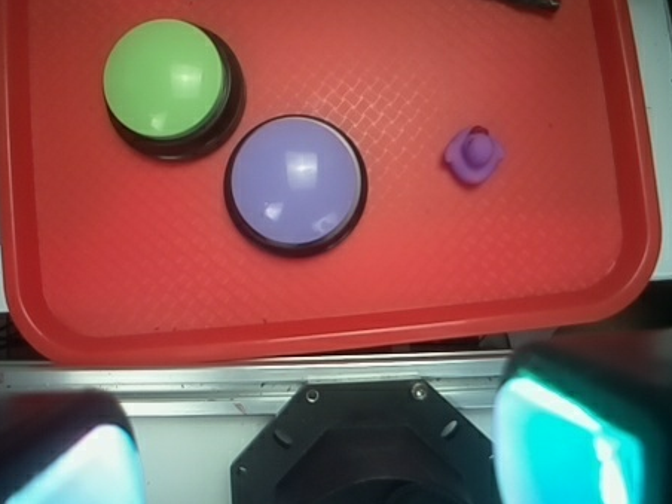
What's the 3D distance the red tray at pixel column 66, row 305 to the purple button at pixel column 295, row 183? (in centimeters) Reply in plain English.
Taking depth into account, the red tray at pixel column 66, row 305 and the purple button at pixel column 295, row 183 are 16.7 centimeters apart.
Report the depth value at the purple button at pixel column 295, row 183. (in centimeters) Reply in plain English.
From the lens, the purple button at pixel column 295, row 183 is about 28.2 centimeters away.
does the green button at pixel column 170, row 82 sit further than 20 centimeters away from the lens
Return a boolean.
True
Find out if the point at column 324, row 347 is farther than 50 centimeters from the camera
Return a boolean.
False
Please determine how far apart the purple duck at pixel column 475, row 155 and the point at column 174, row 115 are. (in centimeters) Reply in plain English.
The real-world distance between the purple duck at pixel column 475, row 155 and the point at column 174, row 115 is approximately 17.8 centimeters.
